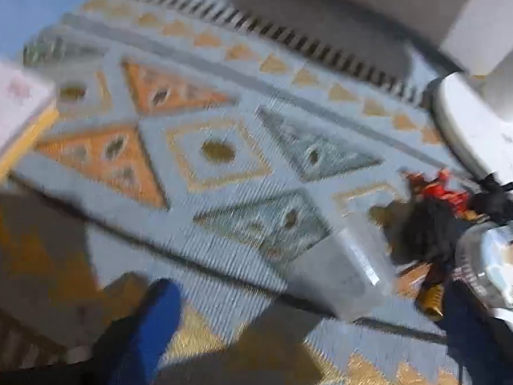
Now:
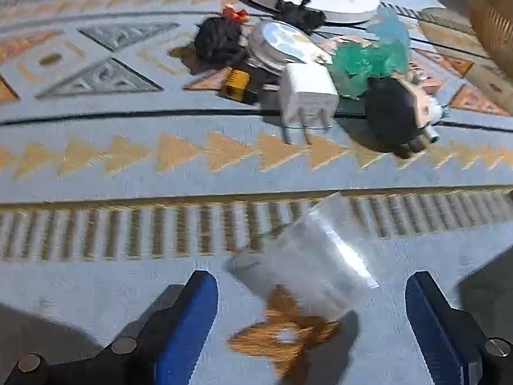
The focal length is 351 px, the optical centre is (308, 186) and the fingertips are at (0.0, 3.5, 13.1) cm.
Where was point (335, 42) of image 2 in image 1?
out of view
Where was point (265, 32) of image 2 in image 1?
[484, 250]
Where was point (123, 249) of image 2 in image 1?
out of view
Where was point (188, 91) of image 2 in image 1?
[388, 295]
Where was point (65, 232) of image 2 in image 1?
out of view
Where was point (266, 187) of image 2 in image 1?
out of view
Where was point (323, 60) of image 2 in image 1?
out of view
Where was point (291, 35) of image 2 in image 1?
[500, 251]
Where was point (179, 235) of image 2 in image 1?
out of view
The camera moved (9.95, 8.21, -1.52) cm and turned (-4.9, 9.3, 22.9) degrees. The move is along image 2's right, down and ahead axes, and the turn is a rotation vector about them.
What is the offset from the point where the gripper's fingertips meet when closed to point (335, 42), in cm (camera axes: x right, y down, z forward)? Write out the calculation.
In image 1: out of view, so can't triangulate
Depth by eye ≈ 25.7 cm
Right of the camera ≈ 2.1 cm
Down from the camera ≈ -11.2 cm
From the fingertips = (right, down, depth) − fingertips = (2.1, -11.2, 25.7) − (0.0, 3.5, 13.1) = (2.1, -14.7, 12.6) cm
Between the fingers? no
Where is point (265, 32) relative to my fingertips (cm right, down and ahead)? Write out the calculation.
In image 1: (484, 250)
Lens distortion: too large to triangulate
Depth by eye ≈ 20.9 cm
Right of the camera ≈ -2.7 cm
Down from the camera ≈ -9.9 cm
From the fingertips = (right, down, depth) − fingertips = (-2.7, -9.9, 20.9) − (0.0, 3.5, 13.1) = (-2.7, -13.4, 7.8) cm
Between the fingers? no
